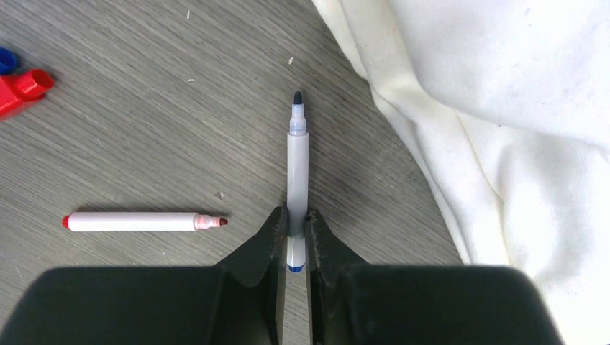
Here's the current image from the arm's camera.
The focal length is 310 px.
Input: What's the camera's distance to pixel column 454, row 88 in inches? Return JSON.
Output: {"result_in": 3.6}
Input: I want to know how far pixel column 239, row 182 is from the camera. In inches, please. Return JSON.
Output: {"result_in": 5.8}
Input: If I'm looking through this camera, how far away is pixel column 594, row 174 in inches? Return JSON.
Output: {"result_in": 3.9}
Input: What's the depth of pixel column 321, row 37 in this frame in inches? Return JSON.
Output: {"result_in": 4.6}
Input: depth check: pixel column 293, row 313 beyond pixel column 560, row 247? Return JSON.
Output: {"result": true}
